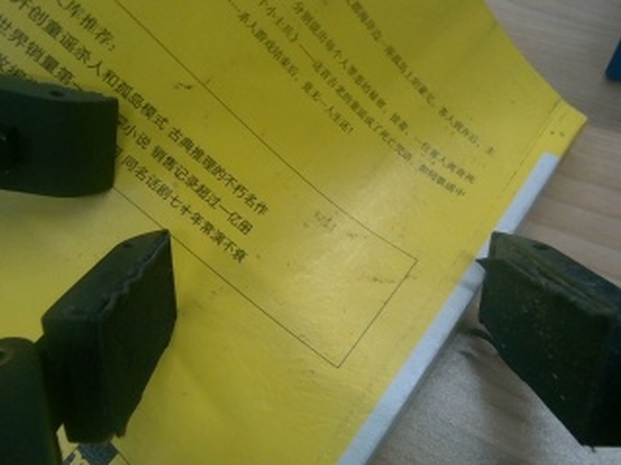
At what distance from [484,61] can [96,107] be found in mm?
110

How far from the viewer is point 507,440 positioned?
94 mm

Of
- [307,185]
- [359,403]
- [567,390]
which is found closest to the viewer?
[567,390]

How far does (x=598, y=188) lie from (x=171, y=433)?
134 millimetres

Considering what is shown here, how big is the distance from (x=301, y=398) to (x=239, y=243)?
0.041m

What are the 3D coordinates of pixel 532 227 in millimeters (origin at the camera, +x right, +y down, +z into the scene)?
(63, -1, 123)

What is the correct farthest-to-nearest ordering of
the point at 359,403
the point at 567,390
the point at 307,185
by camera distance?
the point at 307,185
the point at 359,403
the point at 567,390

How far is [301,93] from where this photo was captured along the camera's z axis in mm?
114

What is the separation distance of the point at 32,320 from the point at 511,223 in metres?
0.123

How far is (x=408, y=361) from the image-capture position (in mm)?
94

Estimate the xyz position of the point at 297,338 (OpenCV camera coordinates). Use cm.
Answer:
(-0.3, 2.5, 9.9)

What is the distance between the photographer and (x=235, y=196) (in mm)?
110

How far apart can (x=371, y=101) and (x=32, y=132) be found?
0.085 meters

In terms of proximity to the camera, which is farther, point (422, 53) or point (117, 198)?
point (422, 53)

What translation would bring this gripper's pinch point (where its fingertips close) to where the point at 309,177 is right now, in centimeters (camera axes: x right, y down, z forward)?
(-0.4, -2.2, 0.4)

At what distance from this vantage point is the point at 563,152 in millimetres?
121

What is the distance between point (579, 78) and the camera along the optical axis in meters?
0.155

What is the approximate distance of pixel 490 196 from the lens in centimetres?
11.6

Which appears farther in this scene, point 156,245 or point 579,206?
point 579,206

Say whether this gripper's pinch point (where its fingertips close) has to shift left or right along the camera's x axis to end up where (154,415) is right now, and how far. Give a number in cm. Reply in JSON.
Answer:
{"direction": "left", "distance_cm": 3.9}

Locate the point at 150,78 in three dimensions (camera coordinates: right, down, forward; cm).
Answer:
(-3.9, -3.7, 10.0)

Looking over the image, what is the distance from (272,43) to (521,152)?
7.6 cm

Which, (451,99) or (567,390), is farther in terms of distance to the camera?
(451,99)

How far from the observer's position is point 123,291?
0.064m

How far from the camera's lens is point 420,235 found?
0.364 feet

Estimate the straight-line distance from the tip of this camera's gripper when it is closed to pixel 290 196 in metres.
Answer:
0.019

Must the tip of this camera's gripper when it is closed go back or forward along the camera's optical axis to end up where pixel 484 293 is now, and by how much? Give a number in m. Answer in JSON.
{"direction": "back", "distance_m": 0.024}
